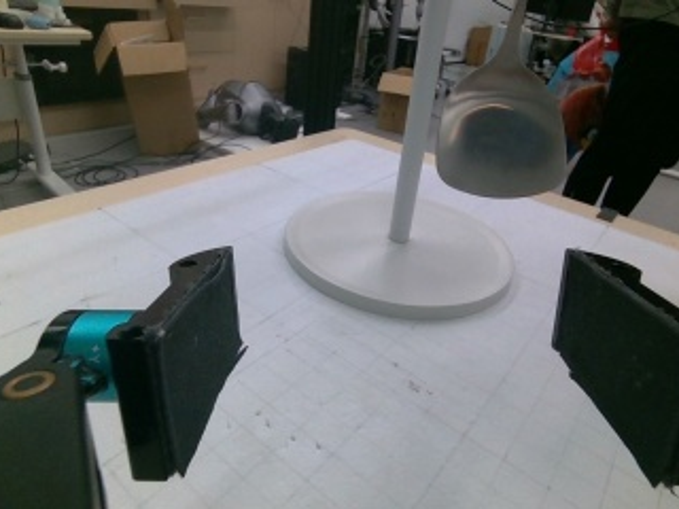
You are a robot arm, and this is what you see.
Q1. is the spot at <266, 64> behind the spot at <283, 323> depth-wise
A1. yes

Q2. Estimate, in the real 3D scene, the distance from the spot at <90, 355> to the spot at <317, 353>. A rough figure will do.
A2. 24 cm

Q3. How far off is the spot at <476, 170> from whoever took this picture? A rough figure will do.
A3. 26 cm

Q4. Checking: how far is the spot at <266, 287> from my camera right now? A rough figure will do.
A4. 36 cm

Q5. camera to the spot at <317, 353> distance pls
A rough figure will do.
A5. 30 cm

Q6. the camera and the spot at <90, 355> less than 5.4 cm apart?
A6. no

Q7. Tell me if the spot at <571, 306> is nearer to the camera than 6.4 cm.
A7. no

